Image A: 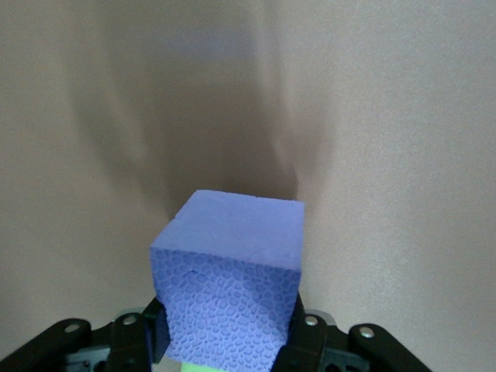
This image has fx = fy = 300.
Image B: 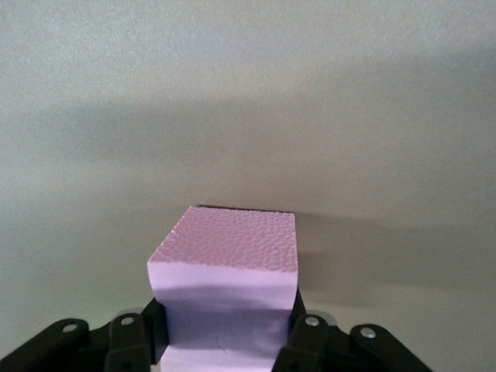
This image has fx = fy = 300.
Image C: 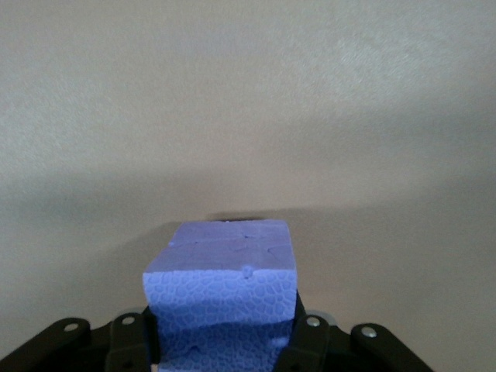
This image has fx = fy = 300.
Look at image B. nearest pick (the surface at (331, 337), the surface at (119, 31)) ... surface at (331, 337)
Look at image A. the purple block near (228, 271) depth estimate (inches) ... 4
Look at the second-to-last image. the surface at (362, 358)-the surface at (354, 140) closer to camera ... surface at (362, 358)
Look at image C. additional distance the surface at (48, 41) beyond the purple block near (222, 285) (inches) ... 2
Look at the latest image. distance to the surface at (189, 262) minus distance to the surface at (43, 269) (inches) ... -3
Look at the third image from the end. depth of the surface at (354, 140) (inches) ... 6
